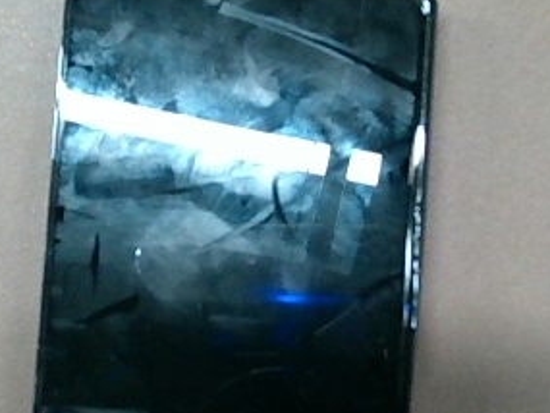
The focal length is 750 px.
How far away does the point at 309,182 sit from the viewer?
0.140 m

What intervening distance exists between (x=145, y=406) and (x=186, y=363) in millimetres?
11

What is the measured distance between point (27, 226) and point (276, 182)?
0.178ft

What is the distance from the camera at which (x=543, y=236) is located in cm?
15.0

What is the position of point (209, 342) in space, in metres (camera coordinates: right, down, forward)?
(-0.012, 0.026, 0.139)

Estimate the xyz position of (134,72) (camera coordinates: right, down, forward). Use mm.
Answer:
(-27, -25, 143)

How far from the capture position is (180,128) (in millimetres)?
142

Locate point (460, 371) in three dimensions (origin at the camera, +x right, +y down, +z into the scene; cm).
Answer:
(3.7, 3.3, 14.9)

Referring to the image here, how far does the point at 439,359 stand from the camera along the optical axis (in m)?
0.150

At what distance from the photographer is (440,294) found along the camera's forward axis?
0.493ft

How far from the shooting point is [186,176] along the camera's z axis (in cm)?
14.1

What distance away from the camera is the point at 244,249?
14.0 cm

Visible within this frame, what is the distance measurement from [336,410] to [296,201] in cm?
3.9

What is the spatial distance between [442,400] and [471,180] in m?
0.045

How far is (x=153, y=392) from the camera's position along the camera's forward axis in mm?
139

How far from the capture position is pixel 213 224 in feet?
0.461

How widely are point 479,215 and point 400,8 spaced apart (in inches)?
1.72

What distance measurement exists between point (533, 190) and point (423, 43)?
37mm
